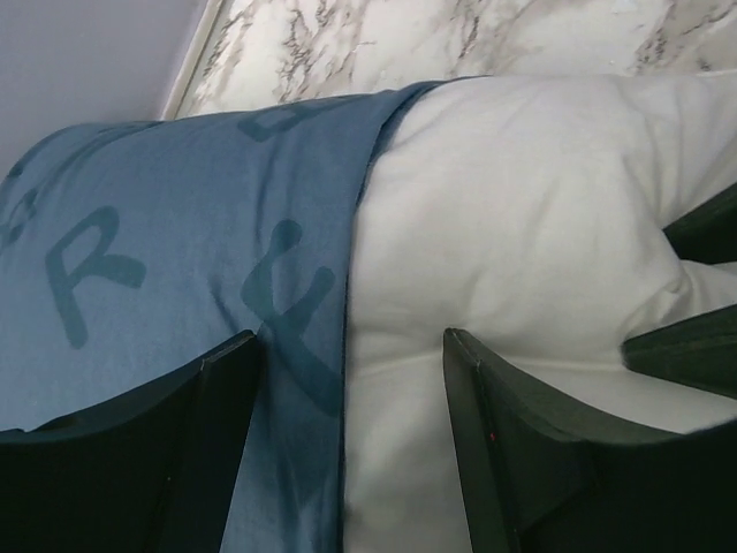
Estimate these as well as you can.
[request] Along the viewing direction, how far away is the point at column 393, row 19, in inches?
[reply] 14.1 inches
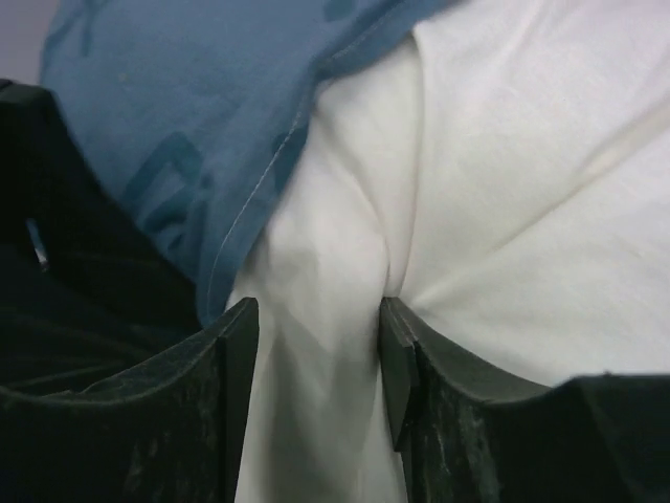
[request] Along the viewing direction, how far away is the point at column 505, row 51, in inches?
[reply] 5.3 inches
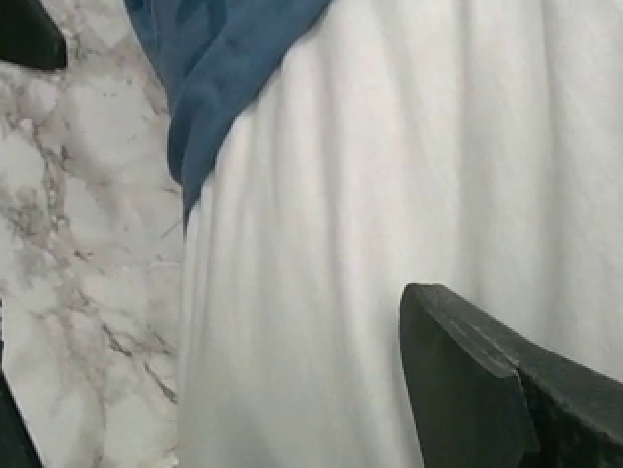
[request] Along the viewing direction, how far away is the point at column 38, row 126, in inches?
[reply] 21.6 inches
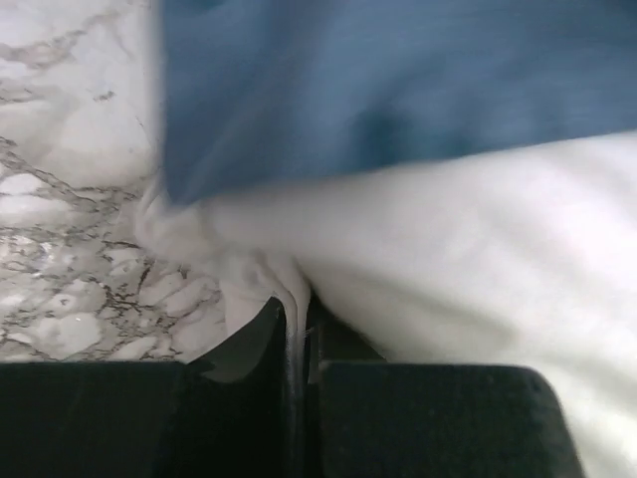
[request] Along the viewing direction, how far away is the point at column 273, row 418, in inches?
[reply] 2.5 inches
